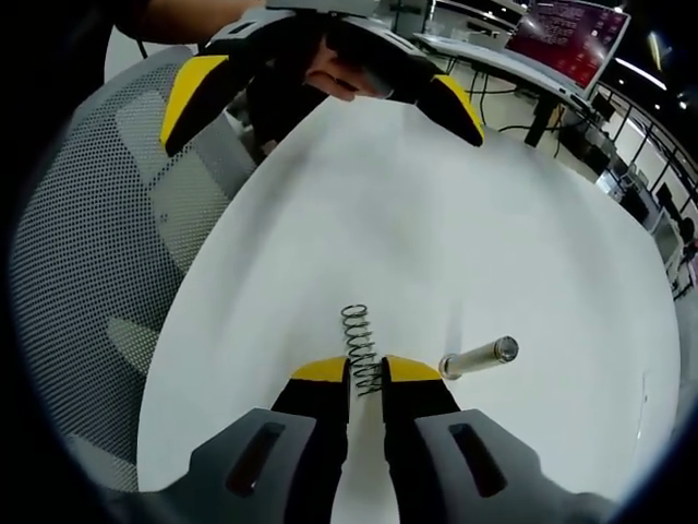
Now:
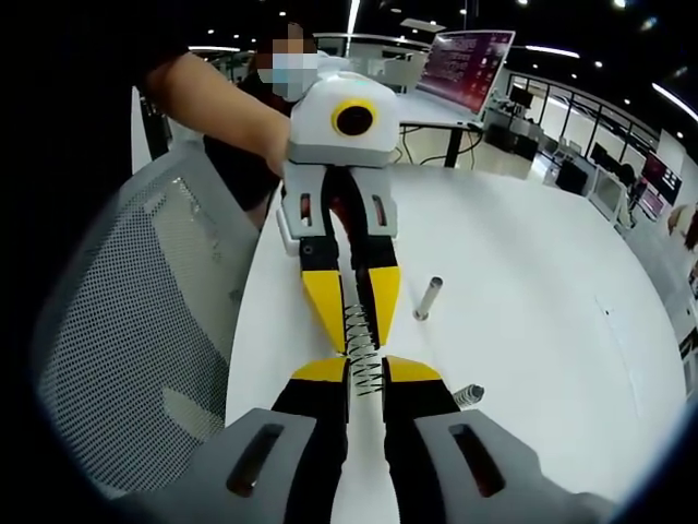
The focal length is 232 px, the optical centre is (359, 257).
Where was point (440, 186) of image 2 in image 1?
[522, 163]
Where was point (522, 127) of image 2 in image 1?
[597, 138]
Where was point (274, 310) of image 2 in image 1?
[221, 293]
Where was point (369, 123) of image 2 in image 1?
out of view
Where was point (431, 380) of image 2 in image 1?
on the gripper
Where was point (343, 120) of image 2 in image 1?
out of view
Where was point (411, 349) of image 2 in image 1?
hidden
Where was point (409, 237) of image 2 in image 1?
[473, 222]
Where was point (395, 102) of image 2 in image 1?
moved
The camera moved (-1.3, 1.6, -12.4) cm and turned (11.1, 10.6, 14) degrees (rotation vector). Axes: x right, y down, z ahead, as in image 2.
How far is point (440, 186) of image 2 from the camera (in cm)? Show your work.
In image 1: (522, 163)
Lens distortion: too large to triangulate
Depth ≈ 46.4 cm
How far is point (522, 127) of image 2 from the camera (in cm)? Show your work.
In image 1: (597, 138)
Lens distortion: too large to triangulate
Depth ≈ 342.1 cm
